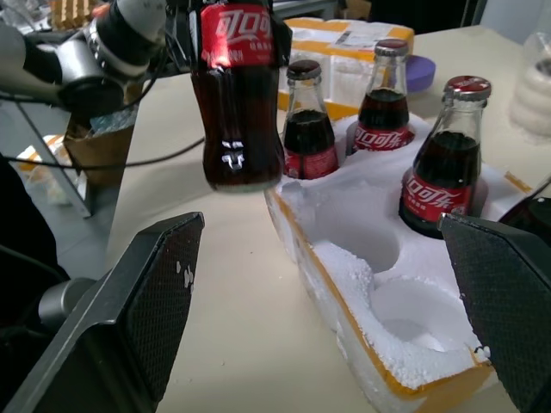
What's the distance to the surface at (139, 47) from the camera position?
34.5 cm
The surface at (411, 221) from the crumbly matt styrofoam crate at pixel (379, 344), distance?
12.0 cm
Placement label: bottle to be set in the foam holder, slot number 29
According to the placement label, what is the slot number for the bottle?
The label assigns the bottle to slot number 29.
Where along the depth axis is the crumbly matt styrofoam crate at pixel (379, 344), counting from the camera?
18.3 cm
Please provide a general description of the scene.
A pale tabletop holds a white foam holder with yellowish tape along its edges, in which several glass bottles of dark liquid with red labels are standing. Another such bottle is held above the table by a robotic arm at the upper left, while two black gripper fingers extend into view from the lower corners. A further white package with yellow tape and various other items are visible in the background.
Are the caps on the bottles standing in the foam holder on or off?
The caps are on.
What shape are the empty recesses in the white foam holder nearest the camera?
The empty recesses are rounded hollows.
